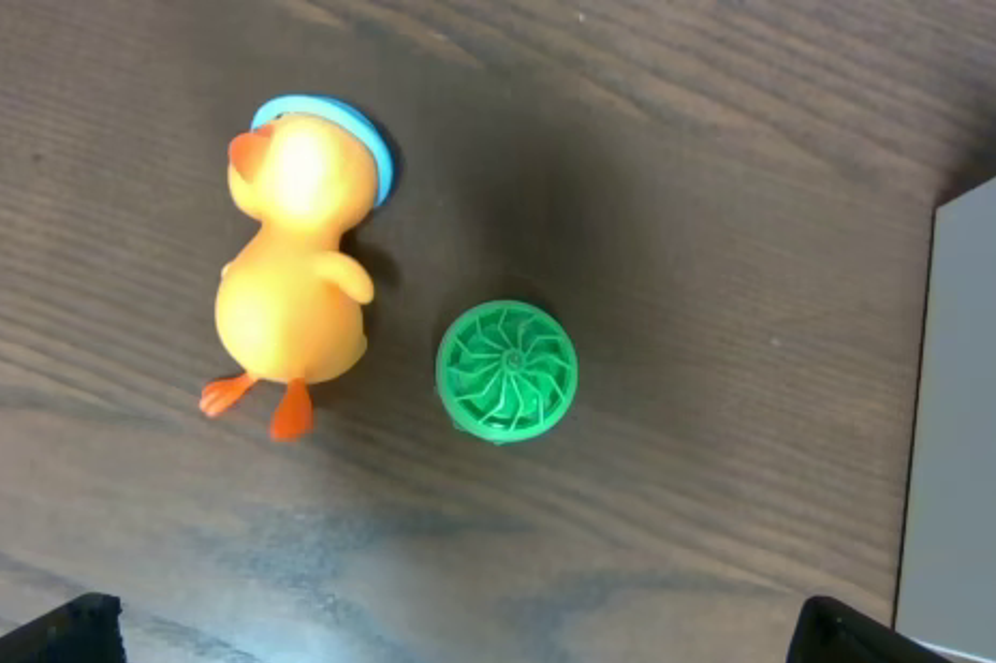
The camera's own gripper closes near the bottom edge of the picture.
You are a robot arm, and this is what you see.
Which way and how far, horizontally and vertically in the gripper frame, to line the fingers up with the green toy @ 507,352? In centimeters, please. right: 2.2; down: 2.6
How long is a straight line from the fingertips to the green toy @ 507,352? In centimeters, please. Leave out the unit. 16.2
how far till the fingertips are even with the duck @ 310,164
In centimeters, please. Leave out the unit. 17.5
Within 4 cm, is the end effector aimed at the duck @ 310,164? Nope.
